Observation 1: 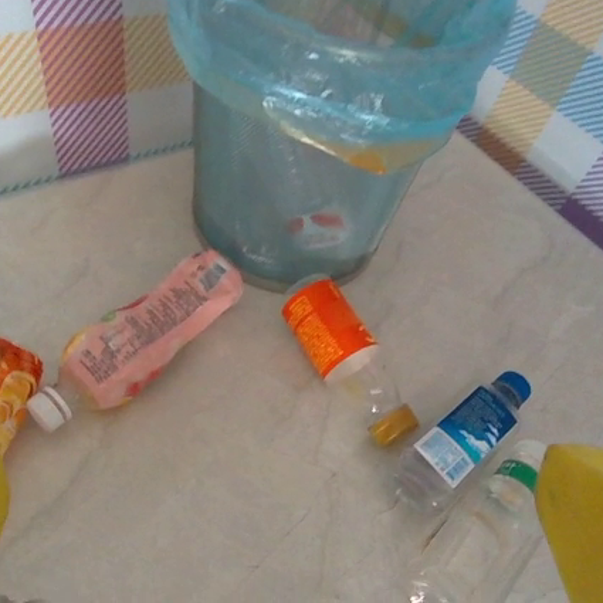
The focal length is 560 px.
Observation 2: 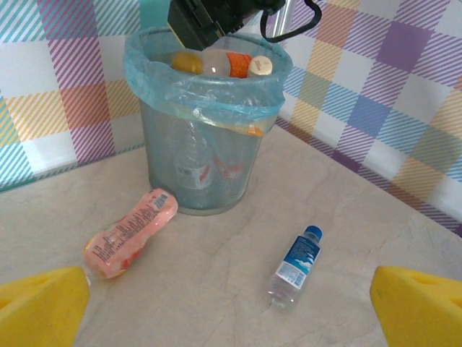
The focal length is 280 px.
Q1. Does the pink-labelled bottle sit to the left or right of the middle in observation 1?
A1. left

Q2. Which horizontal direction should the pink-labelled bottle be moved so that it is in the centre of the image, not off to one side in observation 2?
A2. right

